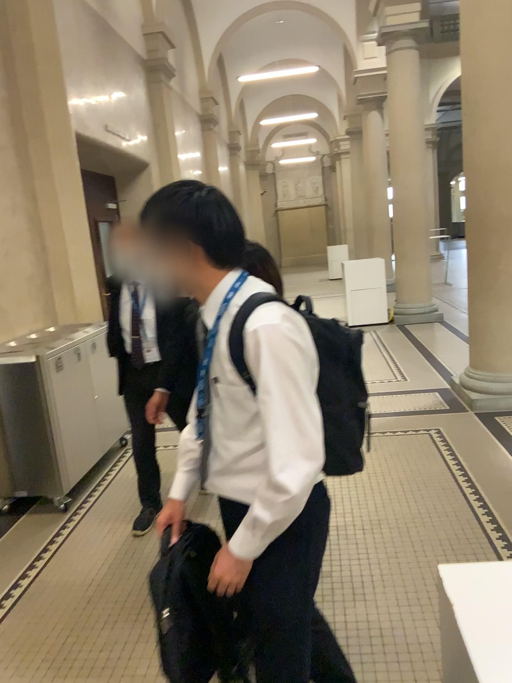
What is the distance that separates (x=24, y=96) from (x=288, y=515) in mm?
4358

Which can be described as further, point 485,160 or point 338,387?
point 485,160

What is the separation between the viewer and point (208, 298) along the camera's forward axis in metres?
1.37

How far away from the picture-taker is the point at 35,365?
3.41 m

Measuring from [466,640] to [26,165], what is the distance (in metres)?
4.59

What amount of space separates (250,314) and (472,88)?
3946 millimetres

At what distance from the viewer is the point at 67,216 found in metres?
4.74

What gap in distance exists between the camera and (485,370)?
4.63 meters

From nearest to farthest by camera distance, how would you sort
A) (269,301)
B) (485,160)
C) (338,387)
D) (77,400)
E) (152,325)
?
(269,301) < (338,387) < (152,325) < (77,400) < (485,160)

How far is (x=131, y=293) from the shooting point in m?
3.13

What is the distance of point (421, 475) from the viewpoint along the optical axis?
3.49 m

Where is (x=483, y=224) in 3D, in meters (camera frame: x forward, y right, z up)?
(4.37, 1.75, 0.84)

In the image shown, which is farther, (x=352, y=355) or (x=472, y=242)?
(x=472, y=242)

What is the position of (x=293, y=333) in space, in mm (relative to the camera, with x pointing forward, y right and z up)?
(1209, 82, 1)

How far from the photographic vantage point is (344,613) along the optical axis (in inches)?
91.7

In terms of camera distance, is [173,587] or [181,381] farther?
[181,381]

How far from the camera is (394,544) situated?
2.77 metres

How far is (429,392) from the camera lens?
4922 mm

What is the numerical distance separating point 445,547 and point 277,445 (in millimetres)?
1935

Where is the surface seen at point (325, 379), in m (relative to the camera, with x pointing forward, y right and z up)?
(1.37, 0.17, -0.11)

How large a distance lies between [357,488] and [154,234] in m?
2.50

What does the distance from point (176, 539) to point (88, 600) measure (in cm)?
137

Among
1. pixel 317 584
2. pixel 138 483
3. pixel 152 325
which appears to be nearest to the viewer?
pixel 317 584
